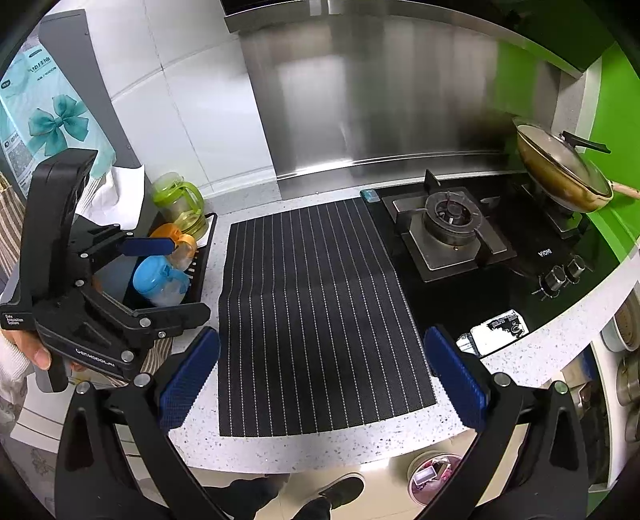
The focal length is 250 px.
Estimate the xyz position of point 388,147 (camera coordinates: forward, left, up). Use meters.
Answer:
(0.510, -0.156, 0.257)

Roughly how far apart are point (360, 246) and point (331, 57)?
0.37 meters

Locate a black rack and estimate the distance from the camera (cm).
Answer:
[204, 256], 48.4 cm

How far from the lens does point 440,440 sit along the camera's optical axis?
8.91 inches

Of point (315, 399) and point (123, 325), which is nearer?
point (123, 325)

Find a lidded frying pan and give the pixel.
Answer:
(560, 172)

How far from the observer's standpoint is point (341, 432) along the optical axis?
10.18 inches

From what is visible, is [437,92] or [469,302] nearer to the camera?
[469,302]

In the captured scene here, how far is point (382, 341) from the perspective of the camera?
1.088 ft

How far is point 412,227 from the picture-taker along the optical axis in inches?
17.53

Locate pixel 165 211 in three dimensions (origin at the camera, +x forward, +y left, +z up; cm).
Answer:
(44.4, 33.3, 10.3)

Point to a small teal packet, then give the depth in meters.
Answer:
(370, 195), 0.530 meters

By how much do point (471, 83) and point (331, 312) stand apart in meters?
0.60

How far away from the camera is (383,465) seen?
224mm

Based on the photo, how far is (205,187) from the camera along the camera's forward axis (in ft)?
1.70

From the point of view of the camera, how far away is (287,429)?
267 millimetres

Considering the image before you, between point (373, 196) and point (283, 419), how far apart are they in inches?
18.30

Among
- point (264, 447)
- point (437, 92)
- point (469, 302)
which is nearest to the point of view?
point (264, 447)

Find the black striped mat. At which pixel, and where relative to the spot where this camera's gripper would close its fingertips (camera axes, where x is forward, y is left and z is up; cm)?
(316, 312), offset (24.7, 0.7, -4.6)

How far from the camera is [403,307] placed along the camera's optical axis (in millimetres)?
359

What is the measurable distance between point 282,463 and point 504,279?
45.6 centimetres
